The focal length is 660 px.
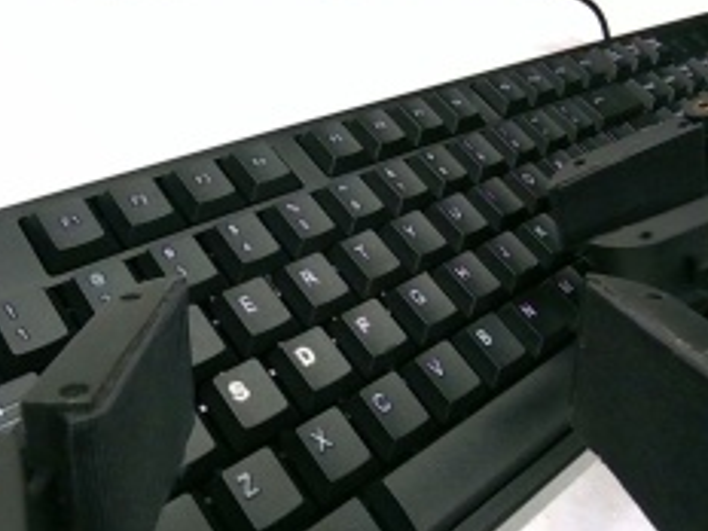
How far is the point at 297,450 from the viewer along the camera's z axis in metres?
0.144

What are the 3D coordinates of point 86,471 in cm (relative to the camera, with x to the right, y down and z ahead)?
(-2.7, 2.1, 6.6)

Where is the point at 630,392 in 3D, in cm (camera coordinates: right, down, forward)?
(3.7, 1.7, 8.9)

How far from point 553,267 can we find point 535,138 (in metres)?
0.059

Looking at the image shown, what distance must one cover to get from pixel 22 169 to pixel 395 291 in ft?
0.381

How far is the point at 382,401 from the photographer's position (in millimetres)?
156

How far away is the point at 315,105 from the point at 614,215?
0.122 meters

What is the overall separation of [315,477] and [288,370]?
0.026 meters

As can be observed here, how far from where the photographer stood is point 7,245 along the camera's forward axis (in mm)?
154

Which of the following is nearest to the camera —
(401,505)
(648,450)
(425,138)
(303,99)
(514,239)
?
(648,450)

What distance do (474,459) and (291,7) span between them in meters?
0.219

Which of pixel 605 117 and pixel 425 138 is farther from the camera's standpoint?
pixel 605 117

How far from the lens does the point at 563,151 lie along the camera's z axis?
0.243 metres

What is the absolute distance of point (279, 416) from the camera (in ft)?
0.478

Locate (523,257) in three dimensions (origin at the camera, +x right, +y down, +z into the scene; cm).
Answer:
(5.0, -0.2, 20.0)

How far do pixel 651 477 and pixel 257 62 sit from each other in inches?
8.62

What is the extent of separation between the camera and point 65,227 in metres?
0.157

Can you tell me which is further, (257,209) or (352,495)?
(257,209)

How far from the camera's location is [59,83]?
22.1cm

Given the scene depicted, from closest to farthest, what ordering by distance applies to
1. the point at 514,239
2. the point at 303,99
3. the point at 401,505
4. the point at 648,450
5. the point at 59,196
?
the point at 648,450, the point at 401,505, the point at 59,196, the point at 514,239, the point at 303,99

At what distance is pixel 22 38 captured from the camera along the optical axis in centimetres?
23.0

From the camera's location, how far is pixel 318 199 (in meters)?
0.195

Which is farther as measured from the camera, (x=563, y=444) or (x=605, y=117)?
(x=605, y=117)
